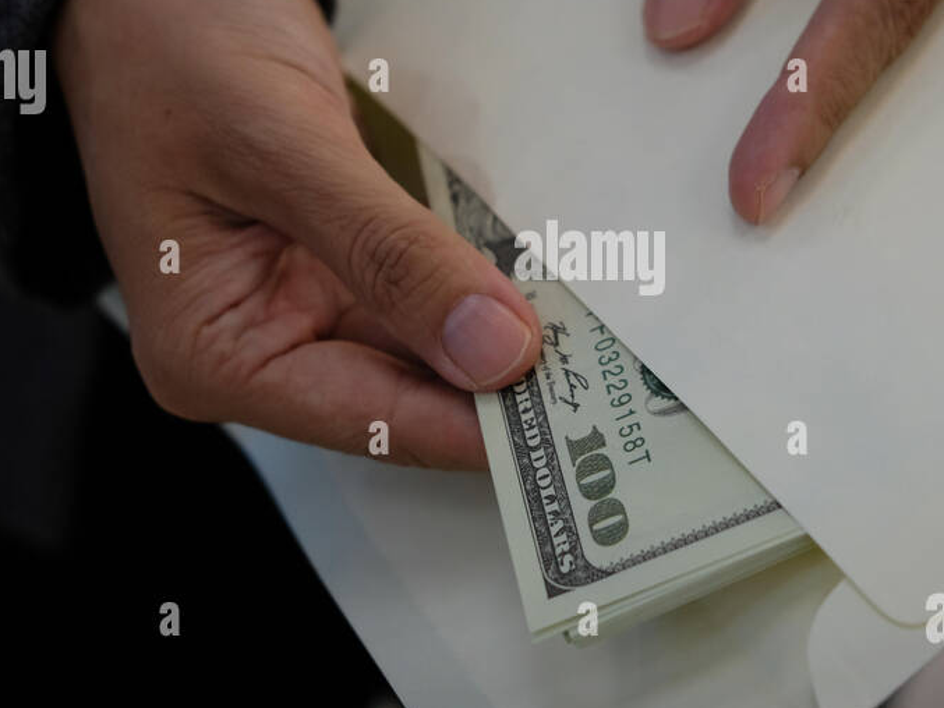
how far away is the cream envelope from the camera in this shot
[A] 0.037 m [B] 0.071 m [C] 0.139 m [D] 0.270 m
D
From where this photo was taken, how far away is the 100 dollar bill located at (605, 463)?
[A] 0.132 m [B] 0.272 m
B
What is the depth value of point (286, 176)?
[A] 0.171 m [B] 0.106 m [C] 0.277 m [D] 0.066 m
C
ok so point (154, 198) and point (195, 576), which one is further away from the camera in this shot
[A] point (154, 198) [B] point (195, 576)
B
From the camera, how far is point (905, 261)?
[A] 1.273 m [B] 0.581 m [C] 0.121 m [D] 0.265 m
D
